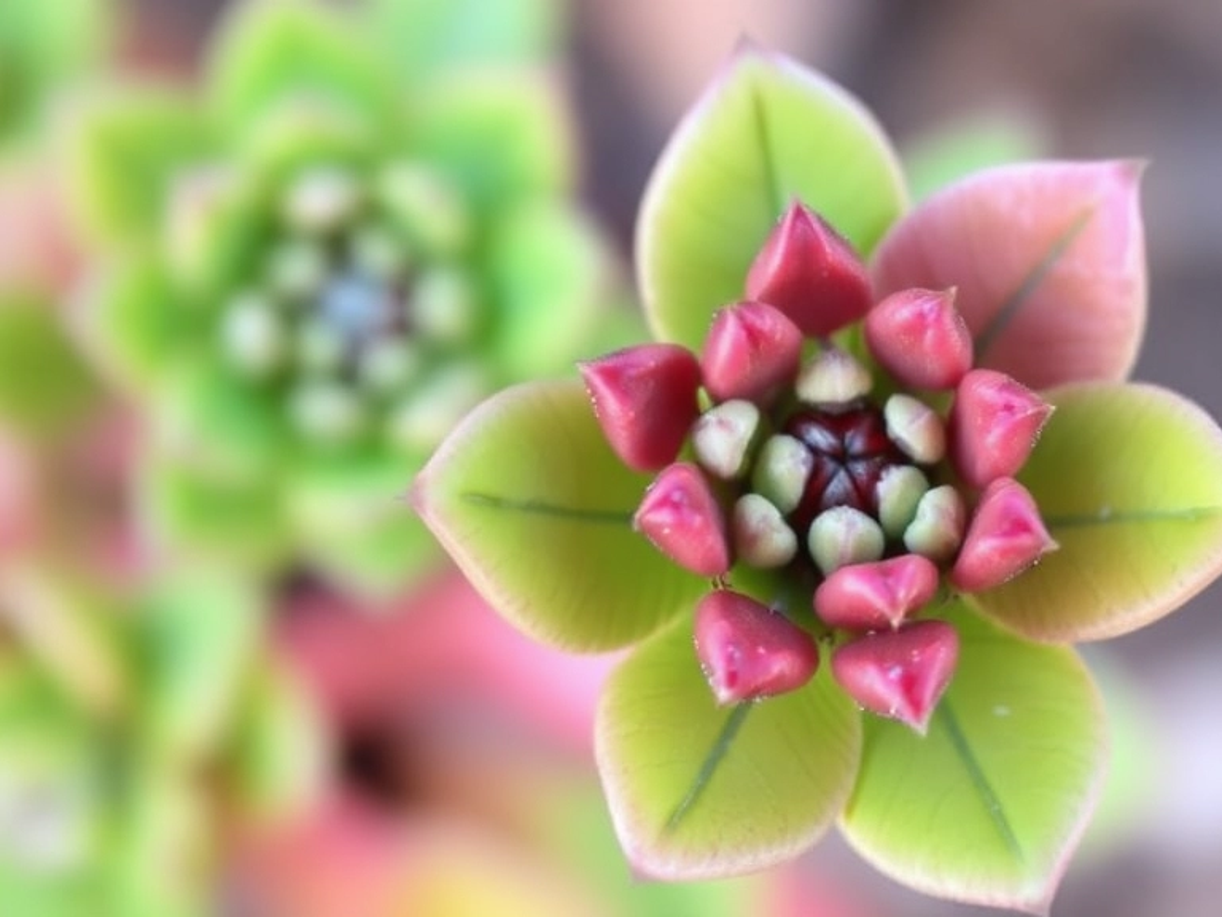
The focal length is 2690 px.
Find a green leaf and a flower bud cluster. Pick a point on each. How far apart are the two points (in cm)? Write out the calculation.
Green leaf: at (1128, 515), depth: about 18.9 cm
Flower bud cluster: at (829, 475), depth: about 18.8 cm
Offset across the image: about 2.1 cm
Depth offset = 18.9 - 18.8 = 0.1 cm
Total distance = sqrt(offset across the image^2 + depth offset^2) = sqrt(2.1^2 + 0.1^2) = 2.1 cm
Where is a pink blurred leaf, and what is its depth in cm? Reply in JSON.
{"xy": [1033, 265], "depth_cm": 19.9}
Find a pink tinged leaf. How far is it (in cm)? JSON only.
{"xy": [985, 776], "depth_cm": 18.9}
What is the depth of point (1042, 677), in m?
0.194
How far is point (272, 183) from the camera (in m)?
0.263
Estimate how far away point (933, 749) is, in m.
0.192
